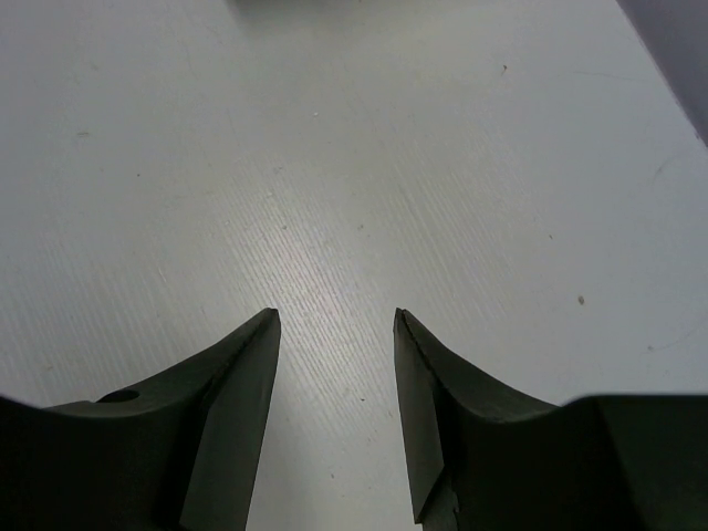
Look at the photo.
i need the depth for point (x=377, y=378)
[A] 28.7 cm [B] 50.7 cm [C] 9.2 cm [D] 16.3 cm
[A] 28.7 cm
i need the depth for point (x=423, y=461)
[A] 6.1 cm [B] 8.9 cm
[B] 8.9 cm
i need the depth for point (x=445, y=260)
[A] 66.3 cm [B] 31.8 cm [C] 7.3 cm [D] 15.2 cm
[B] 31.8 cm
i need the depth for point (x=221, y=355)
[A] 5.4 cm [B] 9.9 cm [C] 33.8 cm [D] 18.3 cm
[B] 9.9 cm
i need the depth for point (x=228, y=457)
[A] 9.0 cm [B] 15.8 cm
[A] 9.0 cm
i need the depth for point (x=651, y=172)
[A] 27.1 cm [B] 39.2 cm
[B] 39.2 cm
